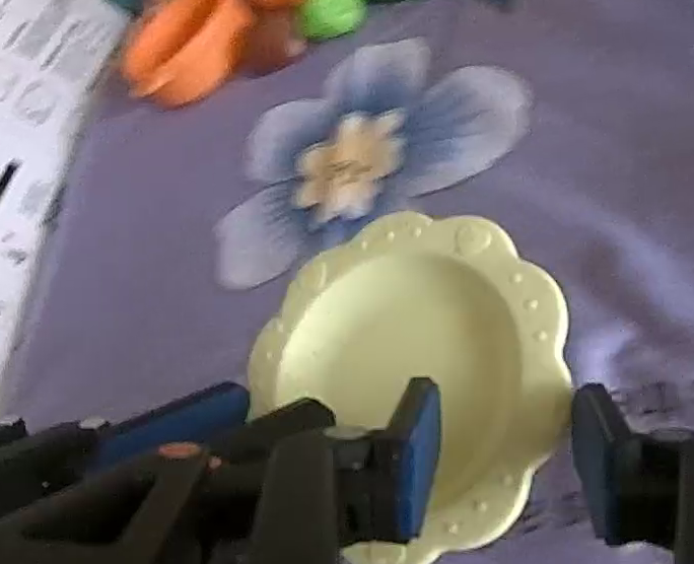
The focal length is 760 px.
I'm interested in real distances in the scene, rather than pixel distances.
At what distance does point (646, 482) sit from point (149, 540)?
0.064 meters

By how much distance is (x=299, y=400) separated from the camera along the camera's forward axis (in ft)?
0.599

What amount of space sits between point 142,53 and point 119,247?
0.500 feet

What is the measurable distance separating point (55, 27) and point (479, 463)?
639 mm

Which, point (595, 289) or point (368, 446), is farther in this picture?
point (595, 289)

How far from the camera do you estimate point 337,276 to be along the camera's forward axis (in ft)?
0.643

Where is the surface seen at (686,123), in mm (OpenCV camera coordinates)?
(130, -61, 264)

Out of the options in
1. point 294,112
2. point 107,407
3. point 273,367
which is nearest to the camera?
point 273,367

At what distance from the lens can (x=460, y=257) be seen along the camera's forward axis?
0.180 metres

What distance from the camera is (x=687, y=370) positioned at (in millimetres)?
218

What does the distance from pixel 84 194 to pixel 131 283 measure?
0.123 m

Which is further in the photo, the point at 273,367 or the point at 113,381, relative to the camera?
the point at 113,381

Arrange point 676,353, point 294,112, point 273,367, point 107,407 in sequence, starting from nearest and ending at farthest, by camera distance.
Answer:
point 273,367
point 676,353
point 107,407
point 294,112

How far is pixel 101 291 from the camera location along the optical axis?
439mm

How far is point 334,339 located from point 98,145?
0.404 metres

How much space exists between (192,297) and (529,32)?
0.215 m

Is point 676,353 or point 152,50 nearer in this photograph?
point 676,353

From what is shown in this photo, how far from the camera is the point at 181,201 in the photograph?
1.432 feet

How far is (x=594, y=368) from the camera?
0.237m

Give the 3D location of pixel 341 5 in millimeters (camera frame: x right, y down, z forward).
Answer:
(-7, -160, 420)

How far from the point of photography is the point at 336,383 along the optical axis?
19.1 centimetres

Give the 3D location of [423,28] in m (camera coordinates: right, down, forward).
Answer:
(0.039, -0.137, 0.392)

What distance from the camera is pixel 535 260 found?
274mm
